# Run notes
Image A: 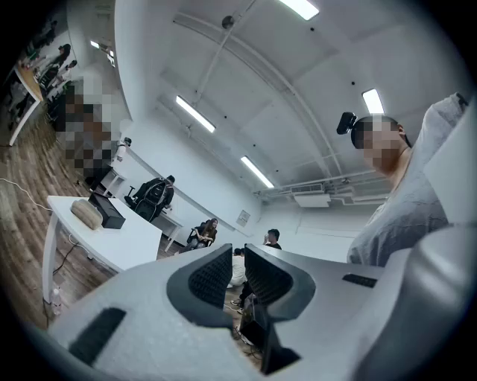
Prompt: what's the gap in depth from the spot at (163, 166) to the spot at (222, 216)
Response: Approximately 0.70 metres.

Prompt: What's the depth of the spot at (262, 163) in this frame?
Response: Approximately 2.93 metres.

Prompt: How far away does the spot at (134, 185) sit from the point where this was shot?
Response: Approximately 2.26 metres.

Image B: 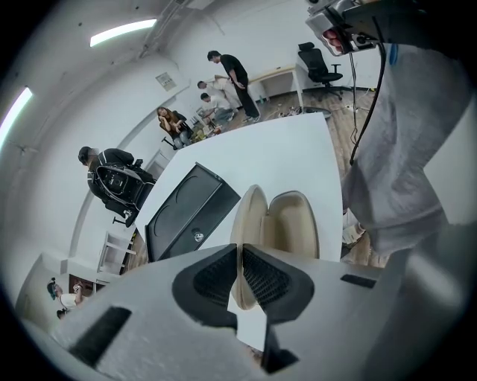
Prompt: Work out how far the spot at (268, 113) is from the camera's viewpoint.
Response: Approximately 1.74 metres.

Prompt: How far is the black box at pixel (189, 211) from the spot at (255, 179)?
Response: Approximately 0.15 metres.

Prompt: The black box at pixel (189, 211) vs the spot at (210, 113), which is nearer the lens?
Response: The black box at pixel (189, 211).

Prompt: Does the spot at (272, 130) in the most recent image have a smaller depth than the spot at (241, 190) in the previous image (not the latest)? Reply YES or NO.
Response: YES.

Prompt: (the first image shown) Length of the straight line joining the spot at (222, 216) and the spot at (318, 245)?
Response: Approximately 2.66 metres.

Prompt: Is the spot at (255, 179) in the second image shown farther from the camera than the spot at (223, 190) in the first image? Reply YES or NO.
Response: NO.

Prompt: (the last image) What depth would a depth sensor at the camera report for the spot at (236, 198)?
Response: Approximately 0.22 metres.

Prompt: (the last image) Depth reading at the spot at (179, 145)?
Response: Approximately 1.92 metres.

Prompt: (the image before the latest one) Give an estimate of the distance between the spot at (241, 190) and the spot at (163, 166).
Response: Approximately 2.47 metres.

